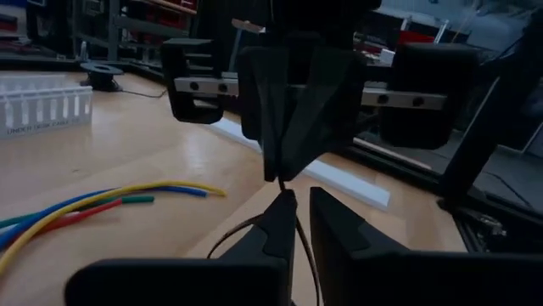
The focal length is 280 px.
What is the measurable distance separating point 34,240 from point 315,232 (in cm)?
19.6

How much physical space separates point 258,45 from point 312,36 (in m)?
0.03

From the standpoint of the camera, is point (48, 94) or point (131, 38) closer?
point (48, 94)

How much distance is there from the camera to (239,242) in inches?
2.55

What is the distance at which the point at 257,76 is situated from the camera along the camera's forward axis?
14.9 centimetres

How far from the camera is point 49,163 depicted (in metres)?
0.26

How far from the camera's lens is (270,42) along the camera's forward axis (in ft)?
0.51

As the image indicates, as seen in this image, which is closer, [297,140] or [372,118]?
[297,140]

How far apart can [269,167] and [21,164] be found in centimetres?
25.9

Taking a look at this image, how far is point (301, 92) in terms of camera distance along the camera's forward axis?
138 mm

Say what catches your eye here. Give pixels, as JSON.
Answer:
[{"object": "thin black strap", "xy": [305, 245]}]

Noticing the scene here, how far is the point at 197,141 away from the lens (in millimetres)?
399

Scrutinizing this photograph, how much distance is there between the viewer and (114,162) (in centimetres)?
29.0

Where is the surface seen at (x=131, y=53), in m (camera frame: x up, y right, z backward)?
(1.375, -1.907, -3.674)

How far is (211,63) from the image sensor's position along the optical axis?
0.616 ft

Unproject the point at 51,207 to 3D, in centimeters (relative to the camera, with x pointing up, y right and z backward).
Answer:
(-3.8, -16.2, -19.8)

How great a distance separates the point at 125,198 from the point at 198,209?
6.3cm

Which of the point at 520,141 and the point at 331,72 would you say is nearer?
the point at 331,72
